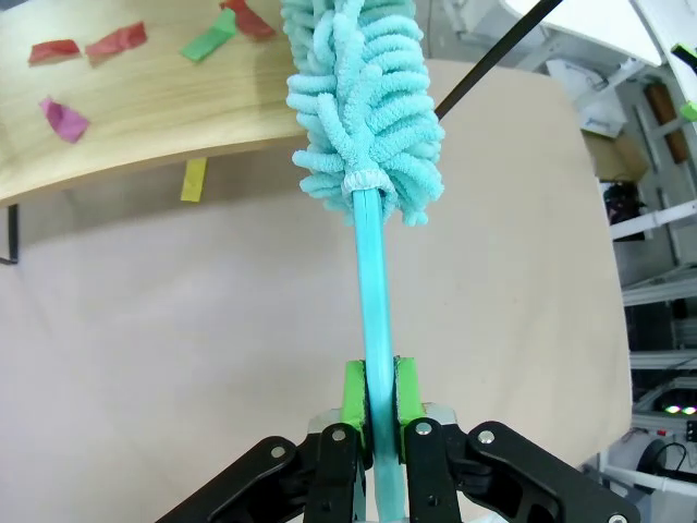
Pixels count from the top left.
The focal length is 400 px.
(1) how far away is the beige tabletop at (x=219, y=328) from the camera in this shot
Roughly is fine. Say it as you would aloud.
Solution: thirty-seven centimetres
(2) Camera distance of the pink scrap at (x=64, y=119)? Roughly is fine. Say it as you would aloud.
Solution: twenty-one centimetres
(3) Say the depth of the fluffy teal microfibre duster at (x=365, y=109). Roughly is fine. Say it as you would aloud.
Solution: thirteen centimetres
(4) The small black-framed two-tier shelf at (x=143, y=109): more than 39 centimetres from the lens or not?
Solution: no
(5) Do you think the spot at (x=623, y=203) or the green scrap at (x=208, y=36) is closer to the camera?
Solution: the green scrap at (x=208, y=36)
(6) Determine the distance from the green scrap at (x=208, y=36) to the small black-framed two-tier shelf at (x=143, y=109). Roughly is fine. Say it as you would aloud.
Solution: seven centimetres
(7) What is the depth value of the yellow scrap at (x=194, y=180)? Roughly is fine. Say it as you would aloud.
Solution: thirty-eight centimetres
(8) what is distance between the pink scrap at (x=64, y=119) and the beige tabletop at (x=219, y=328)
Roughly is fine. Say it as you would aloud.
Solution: twenty-four centimetres
